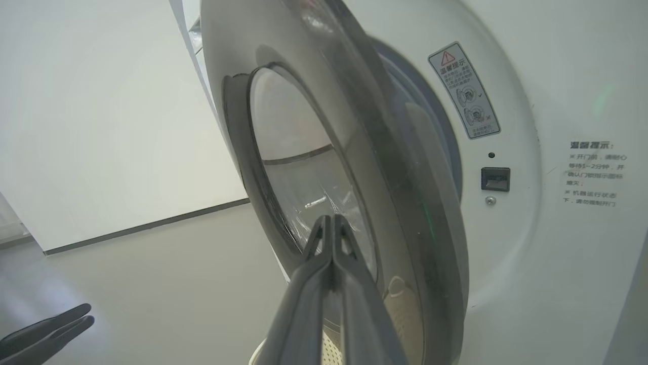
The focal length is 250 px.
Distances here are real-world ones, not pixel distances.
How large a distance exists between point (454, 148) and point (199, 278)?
0.987 meters

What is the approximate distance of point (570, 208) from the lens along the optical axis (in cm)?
16.1

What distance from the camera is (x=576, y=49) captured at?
0.129 metres

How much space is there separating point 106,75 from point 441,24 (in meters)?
1.504

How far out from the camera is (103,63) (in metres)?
1.108

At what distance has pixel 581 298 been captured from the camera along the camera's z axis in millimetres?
176

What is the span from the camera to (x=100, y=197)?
1283mm

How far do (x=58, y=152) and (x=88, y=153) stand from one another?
0.143m

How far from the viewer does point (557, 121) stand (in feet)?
0.485

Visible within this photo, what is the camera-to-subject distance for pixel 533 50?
0.469 feet

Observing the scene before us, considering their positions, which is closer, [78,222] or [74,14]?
[74,14]

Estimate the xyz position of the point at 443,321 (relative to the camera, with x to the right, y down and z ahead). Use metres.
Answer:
(0.050, 0.058, 0.102)

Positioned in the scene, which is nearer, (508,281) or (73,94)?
(508,281)

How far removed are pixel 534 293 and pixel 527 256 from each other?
3.5 centimetres

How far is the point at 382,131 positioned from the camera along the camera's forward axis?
0.301 ft

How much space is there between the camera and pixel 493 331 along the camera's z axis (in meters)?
0.246

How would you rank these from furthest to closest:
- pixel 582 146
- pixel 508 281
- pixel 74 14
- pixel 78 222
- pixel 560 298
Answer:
pixel 78 222 > pixel 74 14 > pixel 508 281 > pixel 560 298 > pixel 582 146

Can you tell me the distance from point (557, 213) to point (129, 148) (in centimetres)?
156.9

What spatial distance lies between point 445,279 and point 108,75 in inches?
61.76

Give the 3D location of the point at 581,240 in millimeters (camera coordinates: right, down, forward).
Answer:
(177, 40, 162)

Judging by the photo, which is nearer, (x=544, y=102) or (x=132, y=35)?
(x=544, y=102)

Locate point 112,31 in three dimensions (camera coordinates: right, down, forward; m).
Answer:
(-0.961, -0.688, 1.083)

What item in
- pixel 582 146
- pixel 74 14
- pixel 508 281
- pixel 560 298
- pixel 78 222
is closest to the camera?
pixel 582 146
